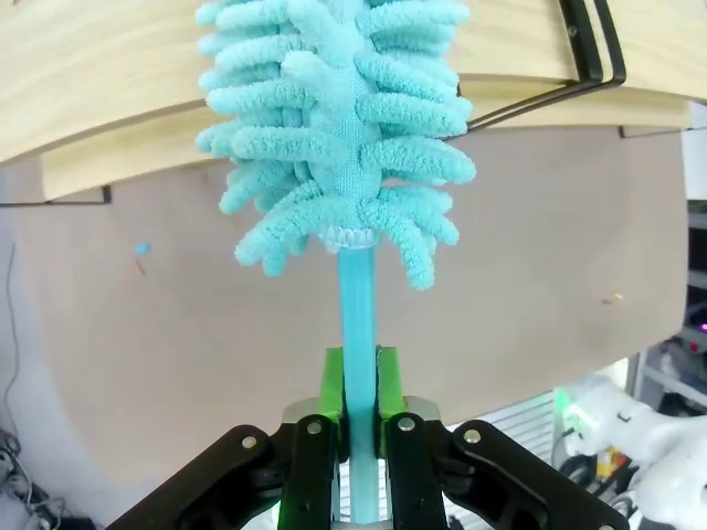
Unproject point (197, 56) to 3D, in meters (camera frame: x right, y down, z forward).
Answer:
(-0.068, -0.093, 0.148)

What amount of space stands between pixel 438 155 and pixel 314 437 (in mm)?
78

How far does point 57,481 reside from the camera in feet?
4.340

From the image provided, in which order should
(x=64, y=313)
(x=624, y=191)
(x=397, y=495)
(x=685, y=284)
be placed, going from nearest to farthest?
(x=397, y=495)
(x=64, y=313)
(x=624, y=191)
(x=685, y=284)

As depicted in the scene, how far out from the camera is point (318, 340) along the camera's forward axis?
1.749 ft

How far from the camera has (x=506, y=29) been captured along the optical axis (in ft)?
0.552

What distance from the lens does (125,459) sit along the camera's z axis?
1.681ft

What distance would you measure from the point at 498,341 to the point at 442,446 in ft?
1.725

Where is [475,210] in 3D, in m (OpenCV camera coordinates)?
(0.169, -0.085, 0.539)

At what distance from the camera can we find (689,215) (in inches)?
51.04

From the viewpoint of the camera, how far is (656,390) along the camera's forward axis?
6.089ft

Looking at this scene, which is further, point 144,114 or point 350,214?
point 144,114

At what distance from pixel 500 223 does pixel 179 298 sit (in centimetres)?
45.5

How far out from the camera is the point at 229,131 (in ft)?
0.300

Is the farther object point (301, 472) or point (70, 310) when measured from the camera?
point (70, 310)

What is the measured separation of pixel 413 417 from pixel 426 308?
0.455m

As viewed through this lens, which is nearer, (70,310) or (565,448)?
(70,310)

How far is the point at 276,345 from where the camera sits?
0.524 metres

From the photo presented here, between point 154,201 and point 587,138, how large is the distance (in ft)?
2.136

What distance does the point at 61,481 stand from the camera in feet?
4.351

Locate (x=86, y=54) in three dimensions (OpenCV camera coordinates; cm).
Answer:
(-12.4, -10.1, 13.7)

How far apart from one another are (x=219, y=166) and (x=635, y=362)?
2.234 metres

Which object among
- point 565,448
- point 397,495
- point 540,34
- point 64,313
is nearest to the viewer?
point 397,495
